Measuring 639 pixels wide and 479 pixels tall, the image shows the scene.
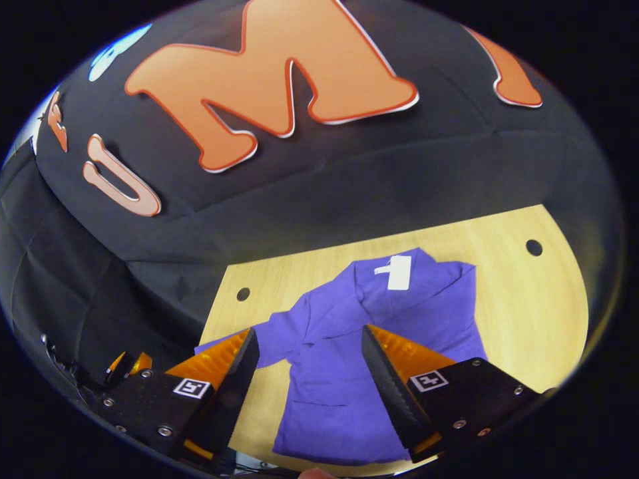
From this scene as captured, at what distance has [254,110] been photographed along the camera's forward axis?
0.235 meters

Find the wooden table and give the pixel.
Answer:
(526, 306)

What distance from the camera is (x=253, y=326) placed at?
1.667 feet

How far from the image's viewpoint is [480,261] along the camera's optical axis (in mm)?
413

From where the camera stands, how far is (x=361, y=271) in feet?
1.739

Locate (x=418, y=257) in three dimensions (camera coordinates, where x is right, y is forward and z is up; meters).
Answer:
(0.245, 0.490, -0.047)

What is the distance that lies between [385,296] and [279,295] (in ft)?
0.983

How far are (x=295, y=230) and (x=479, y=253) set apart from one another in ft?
1.572

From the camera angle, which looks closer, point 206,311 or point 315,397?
point 315,397

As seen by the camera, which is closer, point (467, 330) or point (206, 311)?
point (467, 330)

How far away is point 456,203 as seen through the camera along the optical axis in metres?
0.435

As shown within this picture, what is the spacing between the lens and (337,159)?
332 millimetres

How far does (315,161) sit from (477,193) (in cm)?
38.4

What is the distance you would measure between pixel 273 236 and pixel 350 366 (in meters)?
0.403

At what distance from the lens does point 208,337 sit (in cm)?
55.6

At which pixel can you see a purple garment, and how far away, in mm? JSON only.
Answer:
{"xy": [340, 392], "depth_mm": 306}

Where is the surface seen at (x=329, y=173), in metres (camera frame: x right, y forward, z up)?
(0.018, 0.361, 0.130)

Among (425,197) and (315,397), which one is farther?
(425,197)

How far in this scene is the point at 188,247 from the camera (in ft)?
1.968
